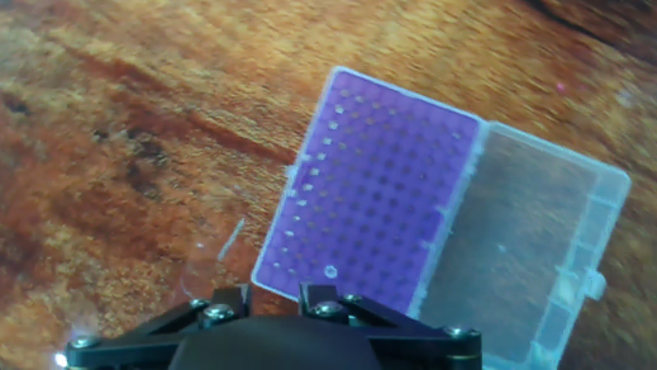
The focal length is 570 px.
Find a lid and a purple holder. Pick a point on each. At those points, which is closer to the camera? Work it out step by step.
Lid: pixel (517, 276), depth ≈ 33.2 cm
Purple holder: pixel (379, 174), depth ≈ 29.6 cm
Depths: 29.6 < 33.2
Closer to the camera: purple holder
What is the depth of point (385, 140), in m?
0.296
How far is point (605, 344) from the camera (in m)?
0.330
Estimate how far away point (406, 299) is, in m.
0.292
